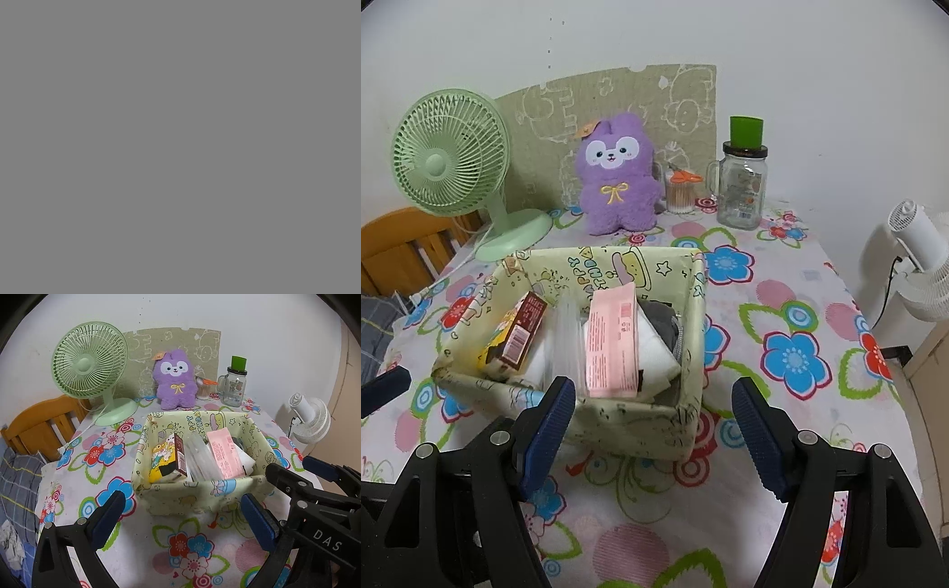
Measured from the camera, the green lid at 239,363 is 14.3 inches away.
The depth at the point at 189,420 is 9.9 inches.
Measured point to point, the purple plush at 175,382 and the pale yellow cartoon-print fabric basket at 199,484 are 14.2 inches apart.
Comparing how far the green desk fan at 88,362 and the cotton-swab cup at 203,389 are from the camera, the nearer is the green desk fan.
